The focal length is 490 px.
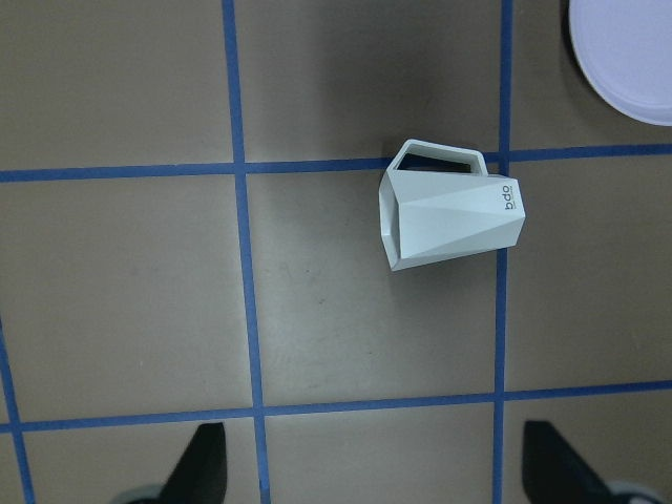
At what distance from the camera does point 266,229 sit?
17.52 inches

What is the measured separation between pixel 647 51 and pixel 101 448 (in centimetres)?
63.0

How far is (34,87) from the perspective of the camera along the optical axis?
1.350 ft

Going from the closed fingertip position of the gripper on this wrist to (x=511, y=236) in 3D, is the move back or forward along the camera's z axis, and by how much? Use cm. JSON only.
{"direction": "forward", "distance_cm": 24.2}

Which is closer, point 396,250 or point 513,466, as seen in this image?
point 396,250

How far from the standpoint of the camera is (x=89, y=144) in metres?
0.423

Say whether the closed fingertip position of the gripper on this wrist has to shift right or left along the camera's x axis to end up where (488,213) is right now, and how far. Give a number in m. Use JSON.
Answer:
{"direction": "right", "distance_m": 0.106}

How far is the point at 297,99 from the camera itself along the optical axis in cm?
42.5

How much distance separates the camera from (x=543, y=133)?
443 millimetres

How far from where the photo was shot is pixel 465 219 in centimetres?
38.2

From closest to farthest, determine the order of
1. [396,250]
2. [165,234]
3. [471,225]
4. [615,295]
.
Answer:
[471,225] < [396,250] < [165,234] < [615,295]

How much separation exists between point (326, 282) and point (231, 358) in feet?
0.384

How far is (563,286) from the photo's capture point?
472mm

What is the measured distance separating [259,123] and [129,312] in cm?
21.2

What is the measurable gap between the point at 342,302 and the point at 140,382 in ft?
0.686

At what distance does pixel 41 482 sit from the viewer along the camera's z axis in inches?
18.89

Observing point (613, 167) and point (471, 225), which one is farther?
point (613, 167)

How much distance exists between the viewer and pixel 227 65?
41.7cm

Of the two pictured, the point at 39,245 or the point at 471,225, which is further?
the point at 39,245

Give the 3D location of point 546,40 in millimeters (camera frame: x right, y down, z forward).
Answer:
(181, -186, 427)

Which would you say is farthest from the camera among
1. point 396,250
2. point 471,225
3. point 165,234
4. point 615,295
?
point 615,295

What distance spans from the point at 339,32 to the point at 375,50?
0.034m

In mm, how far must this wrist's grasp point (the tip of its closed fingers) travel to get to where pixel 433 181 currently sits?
265

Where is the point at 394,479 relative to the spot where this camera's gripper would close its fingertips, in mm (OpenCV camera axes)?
(44, 177, 341)

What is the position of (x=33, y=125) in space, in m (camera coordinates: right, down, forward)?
(-0.265, -0.108, 0.417)

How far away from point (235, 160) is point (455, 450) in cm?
36.2

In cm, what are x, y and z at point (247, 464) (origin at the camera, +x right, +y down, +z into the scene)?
(-9.4, 21.5, 48.9)
